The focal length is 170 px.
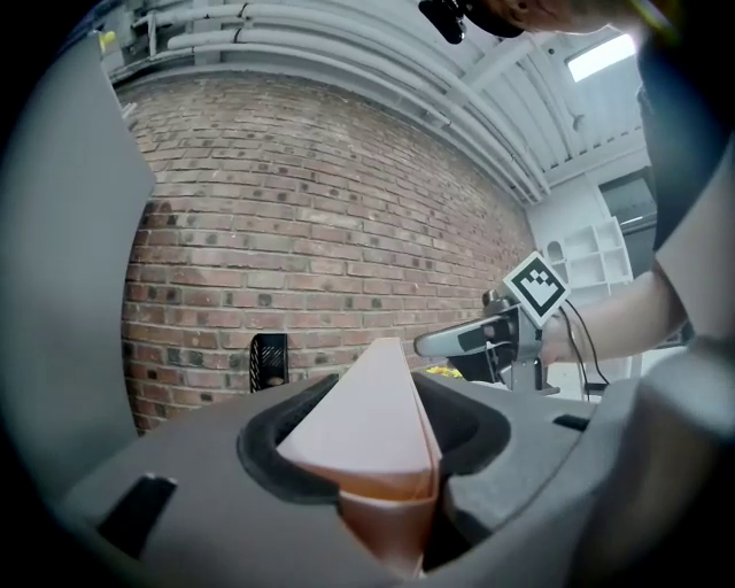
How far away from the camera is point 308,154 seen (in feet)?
1.862

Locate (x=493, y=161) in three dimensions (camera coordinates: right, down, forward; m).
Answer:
(1.191, -1.259, 1.228)

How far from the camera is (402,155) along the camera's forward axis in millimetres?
810

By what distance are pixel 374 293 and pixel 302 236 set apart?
0.314m

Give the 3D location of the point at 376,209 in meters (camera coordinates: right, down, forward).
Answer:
(0.025, -0.334, 0.669)

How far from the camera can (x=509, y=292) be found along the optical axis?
16.3cm

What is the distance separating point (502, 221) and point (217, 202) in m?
1.951

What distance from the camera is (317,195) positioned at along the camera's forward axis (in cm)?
56.6

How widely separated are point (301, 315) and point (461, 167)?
1.551 meters

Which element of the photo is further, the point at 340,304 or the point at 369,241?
the point at 369,241

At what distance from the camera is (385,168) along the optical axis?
0.732 meters

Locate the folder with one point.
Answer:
(368, 419)

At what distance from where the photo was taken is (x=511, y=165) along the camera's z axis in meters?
1.218

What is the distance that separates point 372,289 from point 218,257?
0.503 m

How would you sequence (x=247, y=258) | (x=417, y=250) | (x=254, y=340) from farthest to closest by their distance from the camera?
(x=417, y=250) → (x=247, y=258) → (x=254, y=340)

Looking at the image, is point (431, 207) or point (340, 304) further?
point (431, 207)

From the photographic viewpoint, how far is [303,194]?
1.785ft

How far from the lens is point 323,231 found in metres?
0.560
